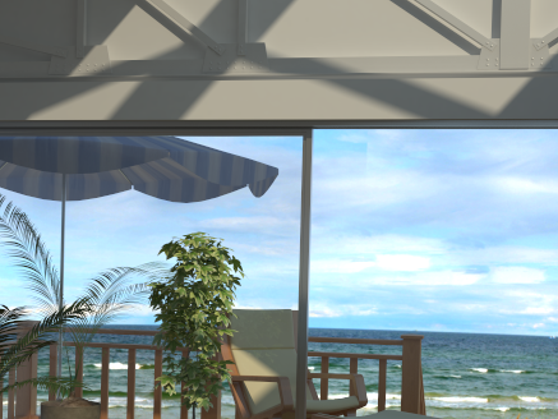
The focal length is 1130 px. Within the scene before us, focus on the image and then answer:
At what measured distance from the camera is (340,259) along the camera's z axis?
12.3 metres

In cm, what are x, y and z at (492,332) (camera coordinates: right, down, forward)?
(227, 132, 1207)

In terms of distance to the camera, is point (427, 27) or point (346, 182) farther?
point (346, 182)

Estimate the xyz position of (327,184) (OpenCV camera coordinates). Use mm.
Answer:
(522, -263, 12298)

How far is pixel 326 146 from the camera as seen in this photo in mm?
12315

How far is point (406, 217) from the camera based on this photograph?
12.3 meters

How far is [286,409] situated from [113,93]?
6.18 ft

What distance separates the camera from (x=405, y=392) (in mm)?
7625

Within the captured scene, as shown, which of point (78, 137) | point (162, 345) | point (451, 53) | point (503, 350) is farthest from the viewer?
point (503, 350)

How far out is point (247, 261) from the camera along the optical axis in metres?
5.91

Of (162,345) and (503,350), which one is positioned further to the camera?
(503,350)

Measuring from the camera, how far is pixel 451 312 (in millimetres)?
12147

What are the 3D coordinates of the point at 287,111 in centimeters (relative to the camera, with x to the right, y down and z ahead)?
(4, -49, 580)

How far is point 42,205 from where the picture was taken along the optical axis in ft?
20.2

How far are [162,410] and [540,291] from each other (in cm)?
693

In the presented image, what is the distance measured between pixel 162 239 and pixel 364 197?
6.47 metres

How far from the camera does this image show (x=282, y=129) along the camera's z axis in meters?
5.90

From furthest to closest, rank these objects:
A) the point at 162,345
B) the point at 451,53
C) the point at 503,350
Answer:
1. the point at 503,350
2. the point at 451,53
3. the point at 162,345

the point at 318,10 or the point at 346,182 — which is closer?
the point at 318,10

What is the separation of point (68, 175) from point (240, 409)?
61.7 inches

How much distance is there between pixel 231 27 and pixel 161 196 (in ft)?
3.12

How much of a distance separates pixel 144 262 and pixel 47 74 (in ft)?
3.72

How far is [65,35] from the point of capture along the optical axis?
20.2 ft
